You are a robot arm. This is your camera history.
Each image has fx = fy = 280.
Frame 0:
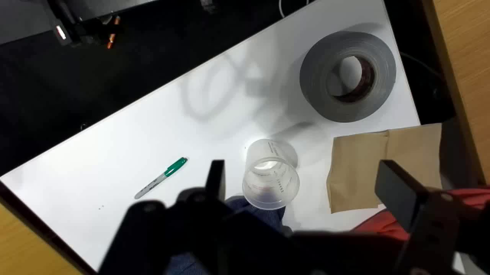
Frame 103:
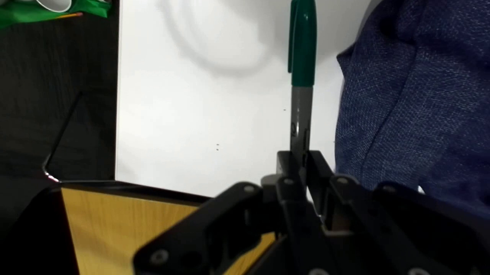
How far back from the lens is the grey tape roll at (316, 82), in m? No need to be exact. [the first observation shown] 0.50m
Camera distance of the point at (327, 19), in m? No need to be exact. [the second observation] 0.32m
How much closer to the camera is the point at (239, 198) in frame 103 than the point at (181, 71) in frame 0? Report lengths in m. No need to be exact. 1.18m
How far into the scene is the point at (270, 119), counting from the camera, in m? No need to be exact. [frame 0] 0.54m
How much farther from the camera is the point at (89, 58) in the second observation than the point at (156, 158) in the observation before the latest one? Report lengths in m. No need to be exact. 0.56m
